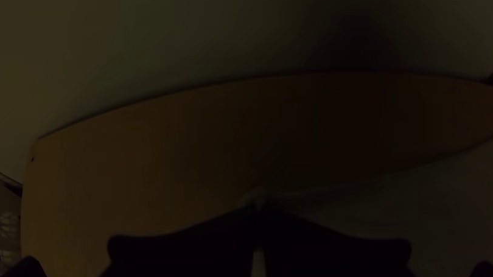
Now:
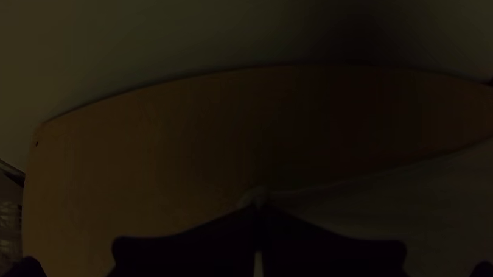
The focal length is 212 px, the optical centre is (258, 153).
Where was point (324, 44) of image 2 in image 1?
[310, 50]
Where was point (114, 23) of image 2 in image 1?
[96, 41]
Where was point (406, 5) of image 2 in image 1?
[397, 4]
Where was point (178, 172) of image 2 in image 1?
[161, 191]
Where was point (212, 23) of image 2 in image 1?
[192, 35]
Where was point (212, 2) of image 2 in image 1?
[189, 14]
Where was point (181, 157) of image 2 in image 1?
[164, 176]
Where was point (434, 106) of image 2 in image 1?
[429, 111]
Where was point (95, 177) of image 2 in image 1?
[85, 194]
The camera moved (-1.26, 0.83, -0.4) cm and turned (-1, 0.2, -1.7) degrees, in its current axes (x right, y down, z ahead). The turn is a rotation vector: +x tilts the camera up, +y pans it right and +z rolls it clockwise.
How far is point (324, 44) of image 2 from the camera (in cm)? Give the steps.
Same point in image 1: (310, 50)
Lens distortion: too large to triangulate
Depth by eye ~ 16.8 cm
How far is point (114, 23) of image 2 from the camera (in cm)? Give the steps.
Same point in image 1: (96, 41)
Lens distortion: too large to triangulate
Depth by eye ~ 11.5 cm
